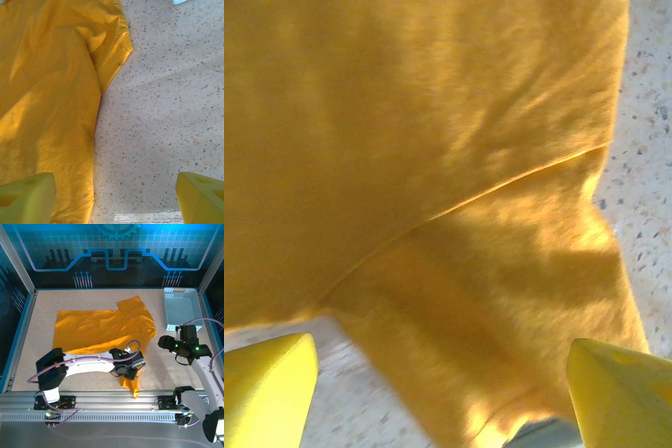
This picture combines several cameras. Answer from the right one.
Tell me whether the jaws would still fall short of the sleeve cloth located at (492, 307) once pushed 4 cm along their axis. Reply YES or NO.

NO

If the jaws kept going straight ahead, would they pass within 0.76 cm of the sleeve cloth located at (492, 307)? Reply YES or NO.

NO

